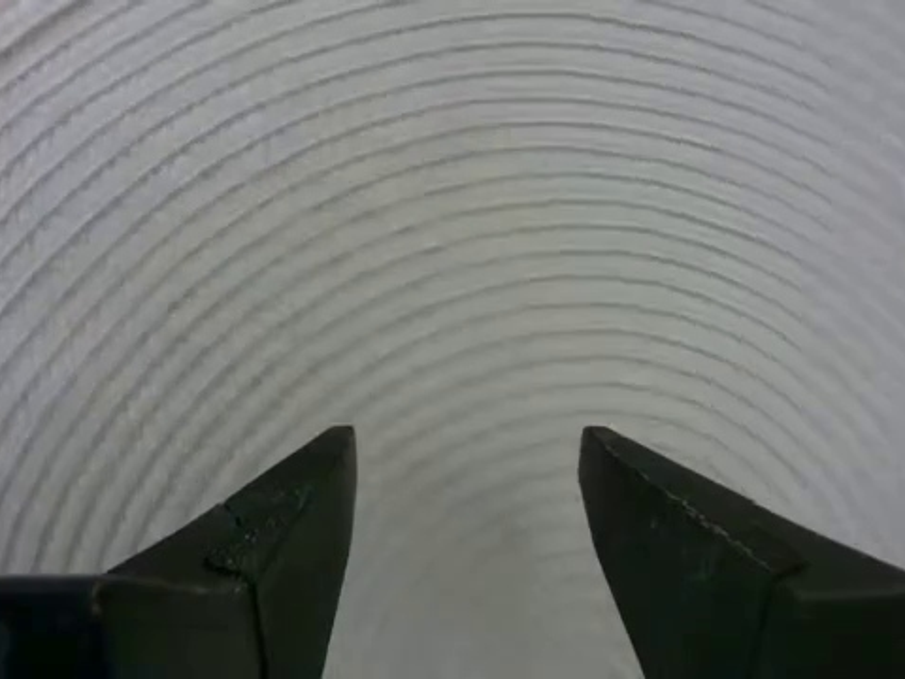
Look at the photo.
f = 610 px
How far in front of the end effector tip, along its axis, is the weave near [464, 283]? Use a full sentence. The forward offset of the weave near [464, 283] from the gripper's fingertips along the tool axis is 0.028 meters.
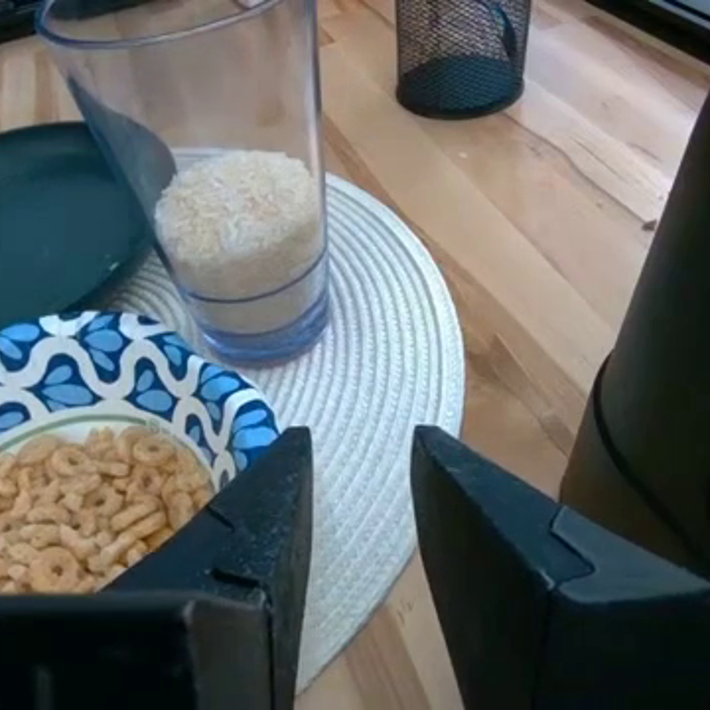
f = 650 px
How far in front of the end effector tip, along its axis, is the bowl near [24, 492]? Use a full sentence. The forward offset of the bowl near [24, 492] from the gripper's fingertips along the tool axis is 0.106 meters.
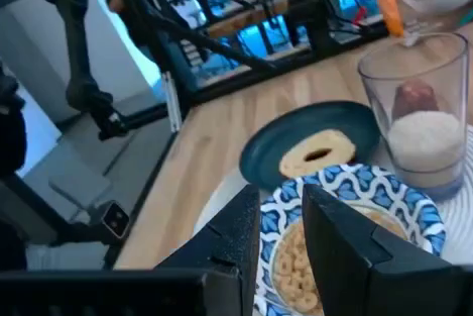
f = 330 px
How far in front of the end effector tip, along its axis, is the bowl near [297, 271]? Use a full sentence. The forward offset of the bowl near [297, 271] from the gripper's fingertips along the tool axis is 0.148 meters.
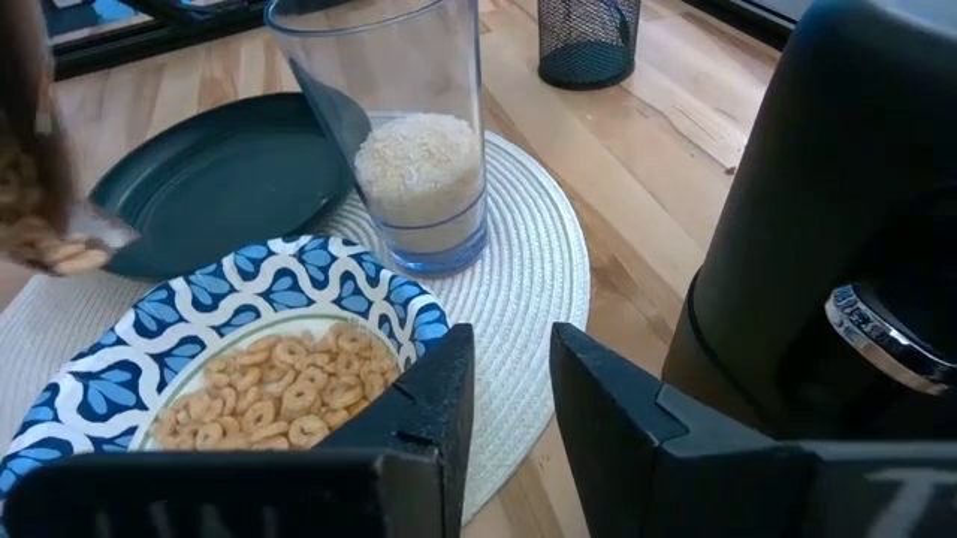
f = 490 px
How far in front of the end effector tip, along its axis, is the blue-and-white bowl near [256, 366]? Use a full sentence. The forward offset of the blue-and-white bowl near [256, 366] from the gripper's fingertips along the tool axis is 0.110 meters.
